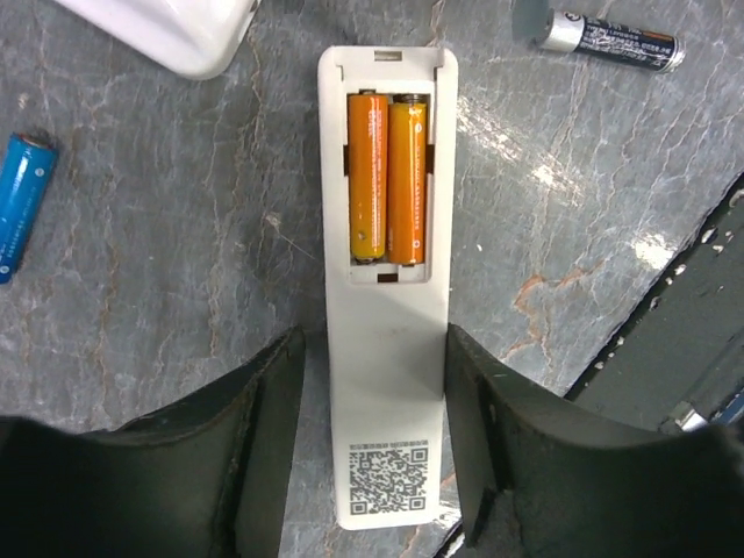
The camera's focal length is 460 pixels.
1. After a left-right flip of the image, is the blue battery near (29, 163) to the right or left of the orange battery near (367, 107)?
right
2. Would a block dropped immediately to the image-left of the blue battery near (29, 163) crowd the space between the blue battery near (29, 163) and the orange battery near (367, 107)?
no
